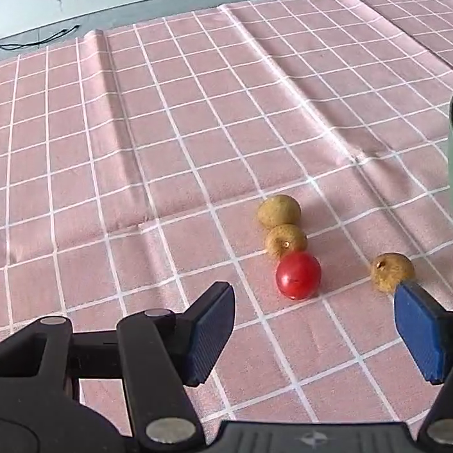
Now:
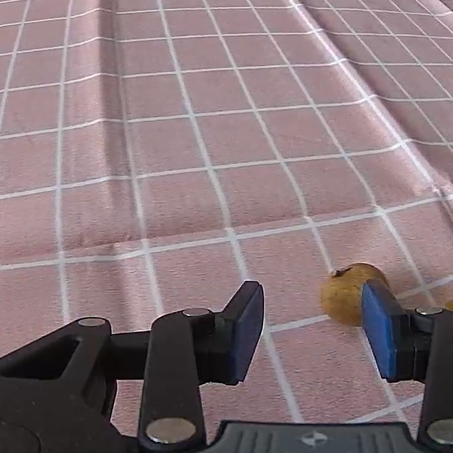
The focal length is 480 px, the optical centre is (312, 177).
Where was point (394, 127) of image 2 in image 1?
[323, 120]
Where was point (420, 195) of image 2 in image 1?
[340, 164]
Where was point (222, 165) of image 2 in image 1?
[201, 166]
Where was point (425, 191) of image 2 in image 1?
[343, 161]
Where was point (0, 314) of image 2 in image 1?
[71, 276]
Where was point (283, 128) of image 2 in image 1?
[242, 135]
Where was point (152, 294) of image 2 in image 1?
[164, 249]
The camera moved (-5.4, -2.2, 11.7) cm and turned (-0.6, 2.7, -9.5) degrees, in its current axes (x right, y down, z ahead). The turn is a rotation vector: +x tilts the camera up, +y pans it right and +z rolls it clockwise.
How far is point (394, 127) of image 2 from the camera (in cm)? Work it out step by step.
Same point in image 1: (323, 120)
Lens distortion: small
Corrected for the turn = (323, 120) rotated by (0.6, -2.7, 9.5) degrees = (310, 116)
Shift in x = 310 - 394 = -84 px
Pixels from centre = 310 - 312 = -2 px
Depth = (focal length * move right - pixels from centre * move ahead) / shift = (480 * (-5.4) - (-2) * 11.7) / (-84) = (-2592 - (-23.4)) / (-84) = -2568.6 / (-84) = 30.6 cm
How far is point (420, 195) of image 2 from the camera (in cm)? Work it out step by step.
Same point in image 1: (340, 164)
Lens distortion: small
Corrected for the turn = (340, 164) rotated by (0.6, -2.7, 9.5) degrees = (320, 162)
Shift in x = 320 - 420 = -100 px
Pixels from centre = 320 - 312 = 8 px
Depth = (focal length * move right - pixels from centre * move ahead) / shift = (480 * (-5.4) - 8 * 11.7) / (-100) = (-2592 - 93.6) / (-100) = -2685.6 / (-100) = 26.9 cm
